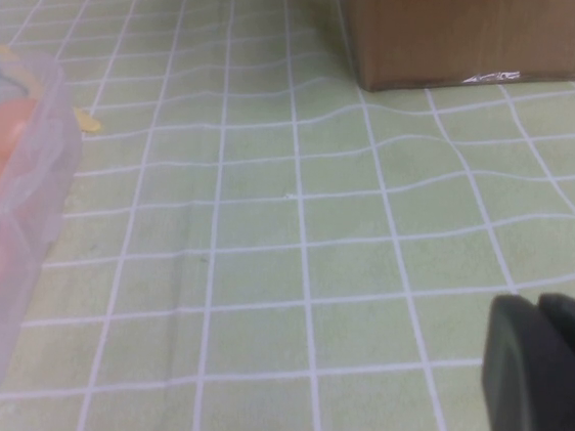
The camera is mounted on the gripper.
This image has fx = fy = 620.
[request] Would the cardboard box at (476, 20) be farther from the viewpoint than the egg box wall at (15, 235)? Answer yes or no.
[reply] Yes
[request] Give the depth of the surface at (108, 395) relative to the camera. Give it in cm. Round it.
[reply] 27 cm
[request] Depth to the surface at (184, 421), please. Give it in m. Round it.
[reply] 0.25 m
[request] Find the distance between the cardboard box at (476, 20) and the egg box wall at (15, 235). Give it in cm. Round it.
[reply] 30 cm
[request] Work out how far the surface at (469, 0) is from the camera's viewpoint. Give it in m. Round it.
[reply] 0.39 m
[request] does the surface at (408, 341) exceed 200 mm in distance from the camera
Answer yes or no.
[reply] Yes
